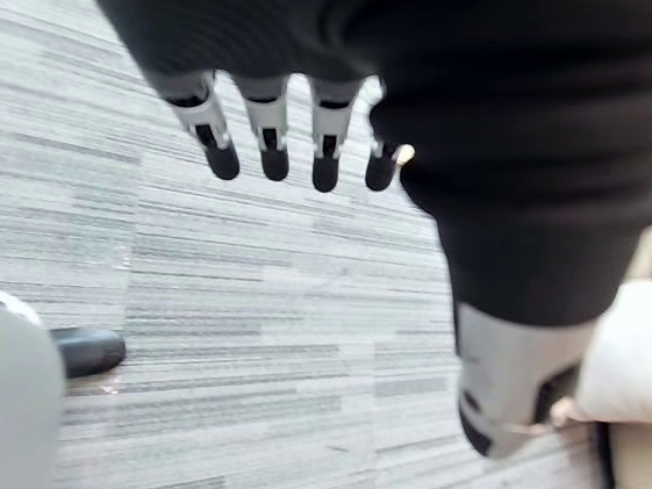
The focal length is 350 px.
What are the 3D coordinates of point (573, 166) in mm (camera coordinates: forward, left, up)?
(41, -28, 9)

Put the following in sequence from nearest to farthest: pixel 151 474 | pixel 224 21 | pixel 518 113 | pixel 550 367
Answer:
pixel 518 113, pixel 550 367, pixel 224 21, pixel 151 474

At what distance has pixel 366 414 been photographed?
67.9 centimetres

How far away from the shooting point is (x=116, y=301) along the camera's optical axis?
51.4 cm

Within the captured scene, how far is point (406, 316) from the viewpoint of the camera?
75.8 cm

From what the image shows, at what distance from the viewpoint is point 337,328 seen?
679 millimetres

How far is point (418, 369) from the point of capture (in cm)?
75.1

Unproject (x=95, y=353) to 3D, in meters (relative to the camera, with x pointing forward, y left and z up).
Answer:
(0.488, 0.323, -0.153)

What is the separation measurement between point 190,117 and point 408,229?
2.324 ft

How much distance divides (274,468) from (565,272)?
25.96 inches

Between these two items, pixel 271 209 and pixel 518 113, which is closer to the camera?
pixel 518 113

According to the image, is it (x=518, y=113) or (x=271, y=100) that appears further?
(x=271, y=100)

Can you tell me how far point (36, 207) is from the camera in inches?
19.13

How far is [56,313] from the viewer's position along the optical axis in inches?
18.80

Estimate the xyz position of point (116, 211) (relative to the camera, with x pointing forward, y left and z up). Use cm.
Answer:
(53.2, 31.9, 4.9)

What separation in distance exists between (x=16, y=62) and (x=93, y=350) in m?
0.433

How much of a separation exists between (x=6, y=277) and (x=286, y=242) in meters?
0.403

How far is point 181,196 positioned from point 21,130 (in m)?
0.227

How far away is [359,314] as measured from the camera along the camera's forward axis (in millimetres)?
706

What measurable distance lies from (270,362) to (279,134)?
520 millimetres

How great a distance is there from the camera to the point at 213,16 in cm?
9.5

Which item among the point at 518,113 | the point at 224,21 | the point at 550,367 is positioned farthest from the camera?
the point at 224,21

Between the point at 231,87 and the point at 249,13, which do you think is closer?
the point at 249,13
